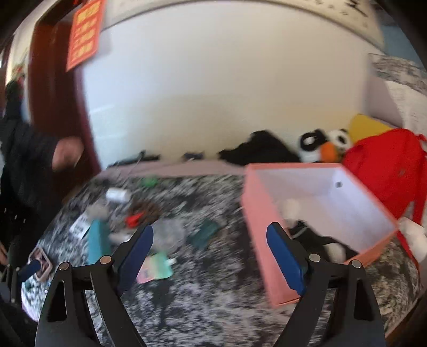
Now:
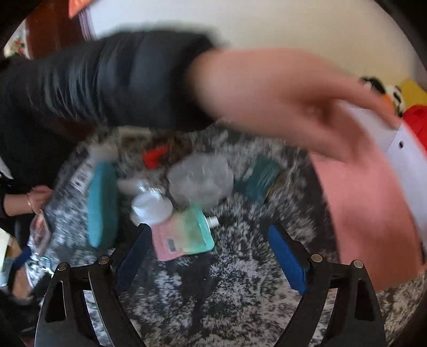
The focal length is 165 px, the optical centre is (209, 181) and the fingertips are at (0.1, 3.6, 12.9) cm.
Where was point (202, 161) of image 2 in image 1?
[166, 223]
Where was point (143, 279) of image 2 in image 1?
[128, 295]
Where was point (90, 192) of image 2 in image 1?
[90, 239]
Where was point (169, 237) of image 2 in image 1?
[145, 270]
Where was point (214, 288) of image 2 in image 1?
[172, 300]
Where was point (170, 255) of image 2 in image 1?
[146, 280]
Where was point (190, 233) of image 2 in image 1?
[158, 267]
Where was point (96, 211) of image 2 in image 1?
[97, 250]
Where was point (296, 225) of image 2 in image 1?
[227, 262]
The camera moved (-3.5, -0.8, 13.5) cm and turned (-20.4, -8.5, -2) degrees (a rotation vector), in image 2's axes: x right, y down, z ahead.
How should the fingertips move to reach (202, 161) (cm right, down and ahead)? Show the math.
Same point in image 1: (166, 223)
Lens distortion: too large to triangulate
Depth ~ 26.4 cm
Right of the camera = (x - centre x) * depth / focal length = (202 - 209) * 26.4 / 165 = -1.1 cm
Down from the camera = (y - centre y) * depth / focal length = (161 - 181) * 26.4 / 165 = -3.2 cm
Offset = (right, down, depth) - fingertips = (-1.1, -3.2, 26.4) - (0.1, 3.6, 12.9) = (-1.2, -6.8, 13.5) cm
Between the fingers? no
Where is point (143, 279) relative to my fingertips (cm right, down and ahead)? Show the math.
Same point in image 1: (128, 295)
Lens distortion: too large to triangulate
Depth ~ 16.5 cm
Right of the camera ~ -8.2 cm
Down from the camera ~ 12.1 cm
Offset = (right, down, depth) - fingertips = (-8.2, 12.1, 16.5) - (0.1, 3.6, 12.9) = (-8.3, 8.5, 3.6) cm
Between the fingers? no
